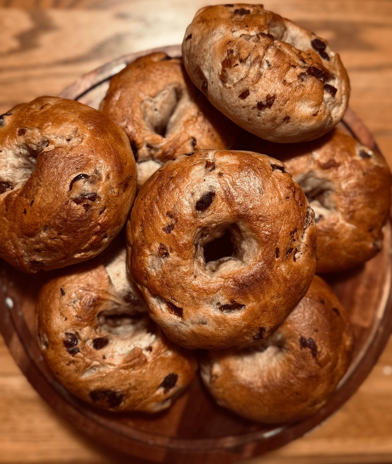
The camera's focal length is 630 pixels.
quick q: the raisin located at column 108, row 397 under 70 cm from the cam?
Yes.

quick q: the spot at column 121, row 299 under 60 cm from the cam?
Yes.

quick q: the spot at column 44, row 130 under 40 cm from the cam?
Yes.

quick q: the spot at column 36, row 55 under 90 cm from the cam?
Yes.

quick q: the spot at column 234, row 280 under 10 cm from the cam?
No.

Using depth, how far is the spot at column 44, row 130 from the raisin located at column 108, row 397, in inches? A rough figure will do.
6 in.

